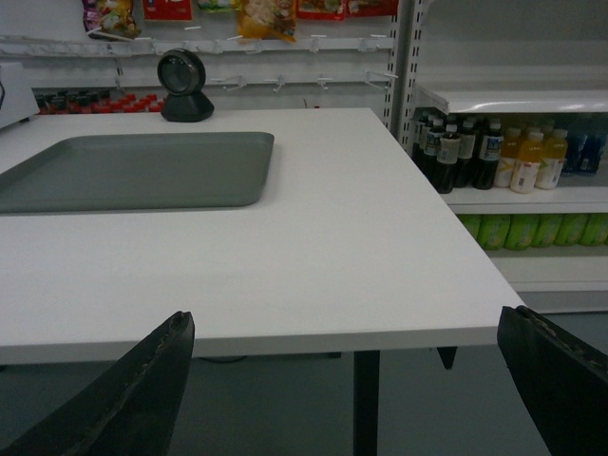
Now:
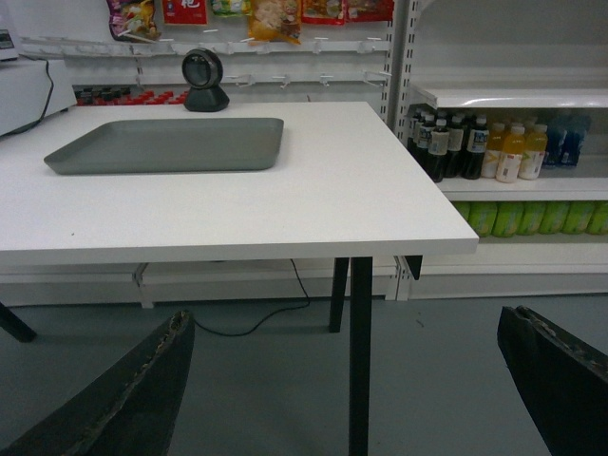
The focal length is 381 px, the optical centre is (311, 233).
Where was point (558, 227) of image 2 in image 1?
[575, 239]
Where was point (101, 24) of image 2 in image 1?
[74, 20]
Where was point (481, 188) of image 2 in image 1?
[493, 200]
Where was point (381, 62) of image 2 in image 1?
[384, 61]
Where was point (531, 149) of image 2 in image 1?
[550, 156]
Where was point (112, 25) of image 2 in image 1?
[87, 21]
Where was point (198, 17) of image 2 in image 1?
[181, 12]
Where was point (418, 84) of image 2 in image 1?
[425, 85]
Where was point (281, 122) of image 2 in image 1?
[271, 137]
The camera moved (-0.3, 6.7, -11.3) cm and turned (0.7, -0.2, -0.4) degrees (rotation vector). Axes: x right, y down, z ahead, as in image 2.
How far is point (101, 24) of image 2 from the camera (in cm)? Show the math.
Match in image 1: (74, 20)
Lens distortion: small
With the camera's turn undone = (74, 20) rotated by (-0.7, 0.2, 0.4) degrees = (79, 25)
Parallax in x = 79 − 101 = -22 px
Pixels from centre = 79 − 311 = -232 px
Depth = (focal length × move right − pixels from centre × move ahead) / parallax = (381 × (-0.3) − (-232) × (-11.3)) / (-22) = (-114.3 − 2621.6) / (-22) = -2735.9 / (-22) = 124.4 cm
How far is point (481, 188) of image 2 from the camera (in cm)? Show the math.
Match in image 1: (493, 200)
Lens distortion: small
With the camera's turn undone = (493, 200) rotated by (-0.7, 0.2, 0.4) degrees = (495, 206)
Parallax in y = 206 − 188 = 18 px
Pixels from centre = 206 − 233 = -27 px
Depth = (focal length × move down − pixels from centre × move ahead) / parallax = (381 × 6.7 − (-27) × (-11.3)) / 18 = (2552.7 − 305.1) / 18 = 2247.6 / 18 = 124.9 cm
